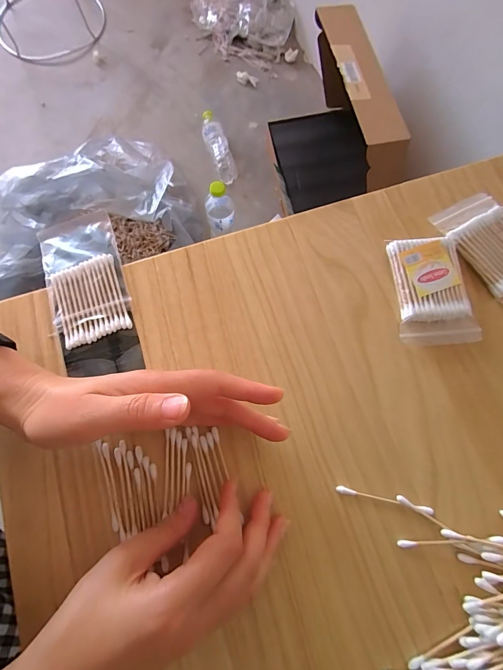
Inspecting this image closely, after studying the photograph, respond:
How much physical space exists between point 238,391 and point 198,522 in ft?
0.35

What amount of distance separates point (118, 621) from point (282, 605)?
11.4 cm

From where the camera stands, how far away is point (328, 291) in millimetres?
290

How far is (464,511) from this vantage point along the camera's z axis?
0.24 metres

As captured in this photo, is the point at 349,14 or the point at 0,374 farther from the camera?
the point at 349,14

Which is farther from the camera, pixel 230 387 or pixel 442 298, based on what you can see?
pixel 442 298

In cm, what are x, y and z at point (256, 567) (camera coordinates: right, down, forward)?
(0.3, 14.4, 20.2)

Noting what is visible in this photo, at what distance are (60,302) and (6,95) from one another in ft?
3.85

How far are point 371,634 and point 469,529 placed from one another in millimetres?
100

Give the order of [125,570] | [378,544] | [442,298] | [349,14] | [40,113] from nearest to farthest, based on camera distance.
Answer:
[125,570]
[378,544]
[442,298]
[349,14]
[40,113]

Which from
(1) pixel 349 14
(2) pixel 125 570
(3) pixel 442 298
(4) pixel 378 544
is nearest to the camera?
(2) pixel 125 570

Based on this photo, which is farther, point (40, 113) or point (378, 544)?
point (40, 113)

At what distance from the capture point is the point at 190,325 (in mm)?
277

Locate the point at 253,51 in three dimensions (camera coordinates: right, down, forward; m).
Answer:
(0.007, -0.894, 1.029)

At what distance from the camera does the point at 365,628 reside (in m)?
0.23

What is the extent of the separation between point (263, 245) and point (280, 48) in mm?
1069

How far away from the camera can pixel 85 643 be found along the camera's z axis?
0.17 metres

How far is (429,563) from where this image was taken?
23.4 centimetres

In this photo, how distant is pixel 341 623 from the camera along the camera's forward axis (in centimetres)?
22.8

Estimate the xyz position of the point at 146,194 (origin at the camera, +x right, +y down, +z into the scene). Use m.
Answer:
(-0.231, -0.311, 0.721)

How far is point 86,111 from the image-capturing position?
3.334 ft

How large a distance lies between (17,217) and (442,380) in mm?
898

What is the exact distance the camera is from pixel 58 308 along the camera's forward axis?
27.9 cm
